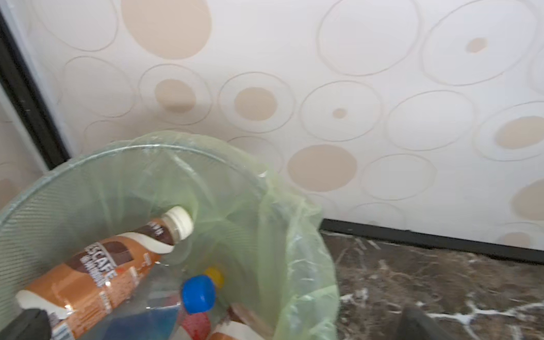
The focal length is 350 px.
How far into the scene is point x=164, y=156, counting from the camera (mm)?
Looks like 315 mm.
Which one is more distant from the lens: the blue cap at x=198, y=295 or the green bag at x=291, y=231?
The farther one is the blue cap.
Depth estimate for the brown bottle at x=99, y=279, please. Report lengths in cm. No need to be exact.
The brown bottle at x=99, y=279 sits about 29 cm away.
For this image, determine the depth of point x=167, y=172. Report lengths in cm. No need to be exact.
Roughly 33 cm from the viewpoint.
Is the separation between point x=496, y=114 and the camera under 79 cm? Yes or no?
Yes.
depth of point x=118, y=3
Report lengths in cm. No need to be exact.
Roughly 36 cm.
